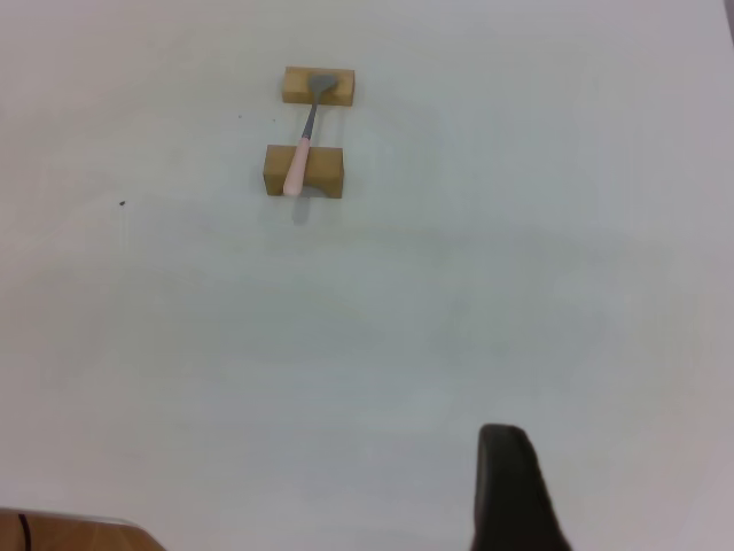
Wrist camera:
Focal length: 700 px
does the spot at x=373, y=138 sit further than 300 mm away from the lens
True or false?

true

What's the distance to the spot at x=43, y=109 from the camera position, in mm? A rough figure will do. Digits only.

608

Distance from camera: which is greater, the spot at x=189, y=134 or the spot at x=502, y=473?

spot at x=189, y=134

Estimate the camera's range to the spot at x=158, y=525. I need it in mm. A rough figure will do. Digits only.

444

The spot at x=178, y=17 is how far from the camera, in mm? A rough figure will do. Digits only.

662

How far does the camera sit from the spot at x=39, y=241, in mm? A rough figure will do. Digits only.

545

